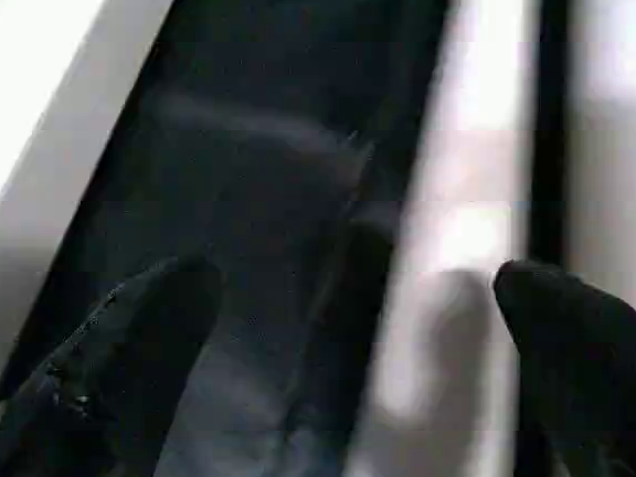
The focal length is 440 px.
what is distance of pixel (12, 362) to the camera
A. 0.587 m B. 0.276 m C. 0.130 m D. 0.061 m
C
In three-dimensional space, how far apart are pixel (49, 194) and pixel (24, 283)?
0.029 m
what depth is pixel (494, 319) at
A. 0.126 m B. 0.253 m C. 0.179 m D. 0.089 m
A
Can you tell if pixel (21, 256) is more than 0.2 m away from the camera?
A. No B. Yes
A
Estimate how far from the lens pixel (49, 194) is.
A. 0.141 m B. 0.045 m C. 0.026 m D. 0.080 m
A
